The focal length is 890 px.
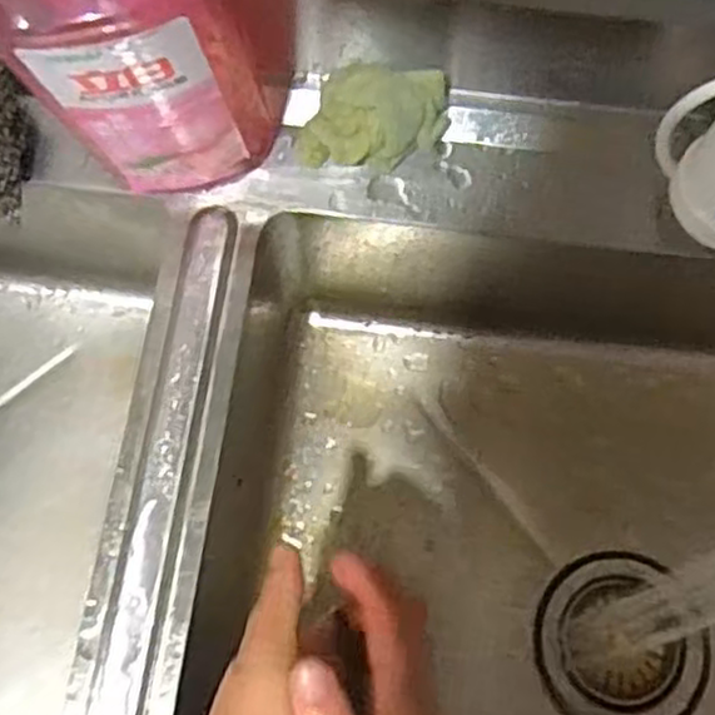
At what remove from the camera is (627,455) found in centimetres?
62.6

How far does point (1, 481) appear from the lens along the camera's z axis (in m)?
0.639

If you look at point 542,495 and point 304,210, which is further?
point 542,495

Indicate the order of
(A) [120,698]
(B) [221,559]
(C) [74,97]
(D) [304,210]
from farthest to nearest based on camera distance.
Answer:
1. (B) [221,559]
2. (D) [304,210]
3. (A) [120,698]
4. (C) [74,97]

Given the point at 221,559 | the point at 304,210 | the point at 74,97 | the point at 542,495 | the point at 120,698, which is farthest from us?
the point at 542,495

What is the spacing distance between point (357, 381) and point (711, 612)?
287 mm

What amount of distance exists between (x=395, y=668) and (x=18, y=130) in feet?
1.116

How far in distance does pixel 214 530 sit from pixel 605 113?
335mm

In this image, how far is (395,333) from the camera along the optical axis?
2.128ft

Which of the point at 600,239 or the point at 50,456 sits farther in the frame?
the point at 50,456

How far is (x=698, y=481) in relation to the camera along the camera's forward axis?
623 millimetres

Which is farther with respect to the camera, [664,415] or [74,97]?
[664,415]

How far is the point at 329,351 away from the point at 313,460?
78 mm

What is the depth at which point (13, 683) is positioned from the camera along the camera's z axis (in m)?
0.605

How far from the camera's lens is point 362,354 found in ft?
2.118

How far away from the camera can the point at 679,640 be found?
0.602 meters

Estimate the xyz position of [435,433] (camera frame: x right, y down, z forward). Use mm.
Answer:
(55, 53, 634)

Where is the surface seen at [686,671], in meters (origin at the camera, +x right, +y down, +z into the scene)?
(0.217, 0.206, 0.597)

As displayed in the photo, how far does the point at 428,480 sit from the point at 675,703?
0.699ft

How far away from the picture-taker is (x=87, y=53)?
33.3 centimetres

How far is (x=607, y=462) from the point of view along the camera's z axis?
2.053 feet

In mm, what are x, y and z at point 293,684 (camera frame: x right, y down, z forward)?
(-25, 131, 372)

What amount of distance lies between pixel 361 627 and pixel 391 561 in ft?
0.612
